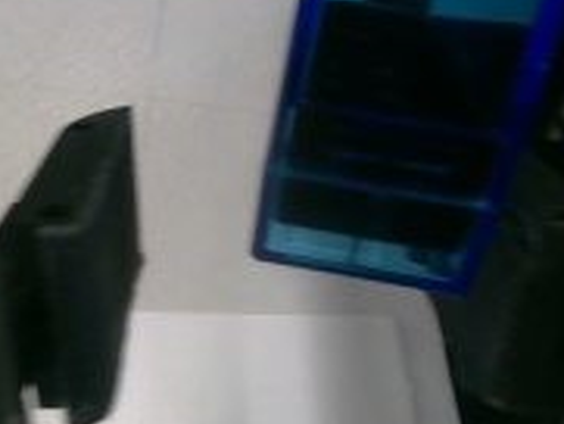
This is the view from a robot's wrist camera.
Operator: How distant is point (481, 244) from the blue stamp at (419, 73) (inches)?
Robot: Close to 1.0in.
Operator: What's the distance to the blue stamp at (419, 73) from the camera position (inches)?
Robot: Close to 3.8in.
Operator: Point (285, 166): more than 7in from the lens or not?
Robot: no
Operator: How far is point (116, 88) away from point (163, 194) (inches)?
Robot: Best guess: 2.4in.
